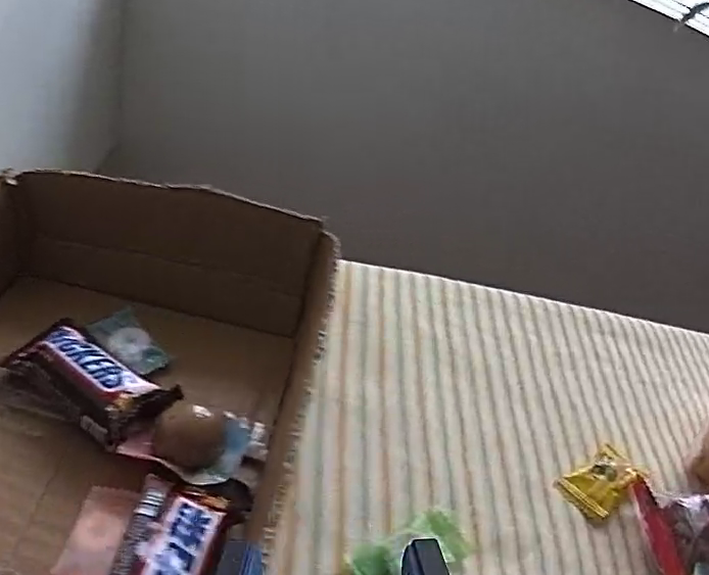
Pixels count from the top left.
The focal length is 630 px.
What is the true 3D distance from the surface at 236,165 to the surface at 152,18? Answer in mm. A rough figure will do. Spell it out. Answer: Two hundred ten millimetres
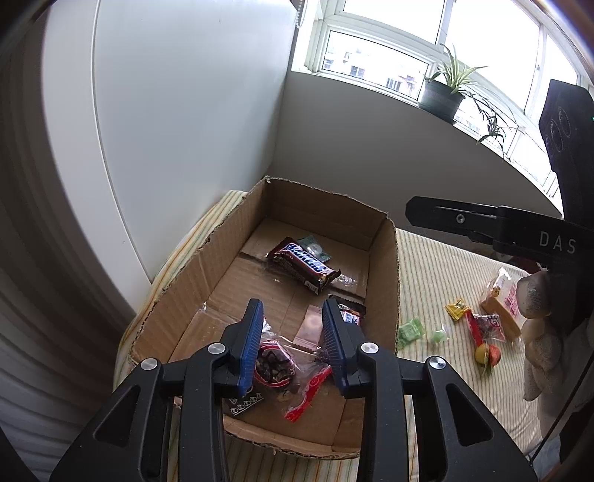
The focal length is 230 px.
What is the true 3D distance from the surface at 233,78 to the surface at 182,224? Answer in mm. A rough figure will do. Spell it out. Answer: Two hundred fourteen millimetres
